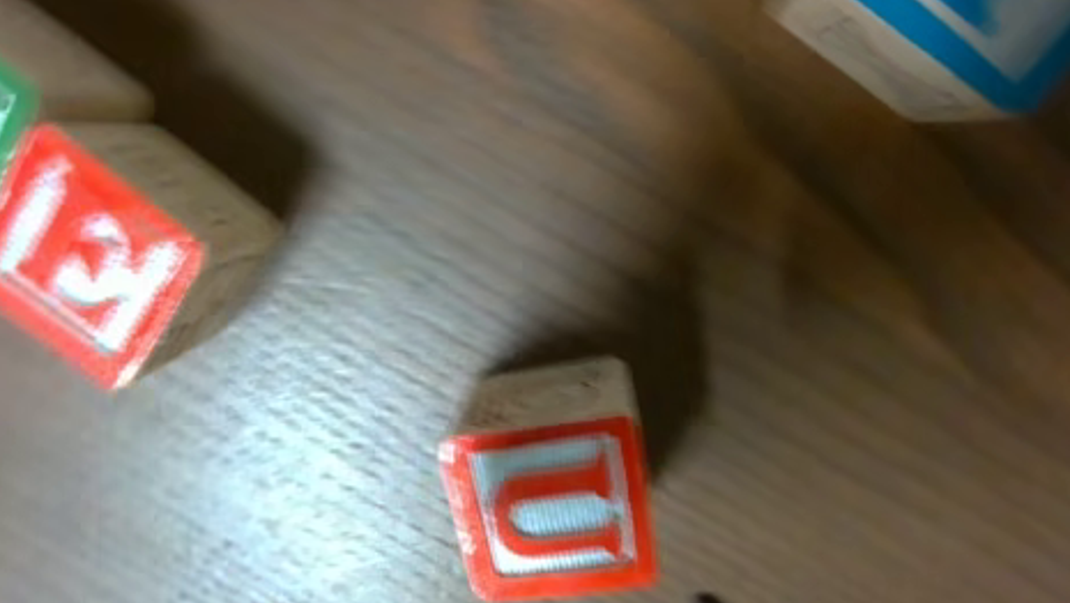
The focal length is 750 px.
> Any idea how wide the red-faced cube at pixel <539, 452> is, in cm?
around 3.0 cm
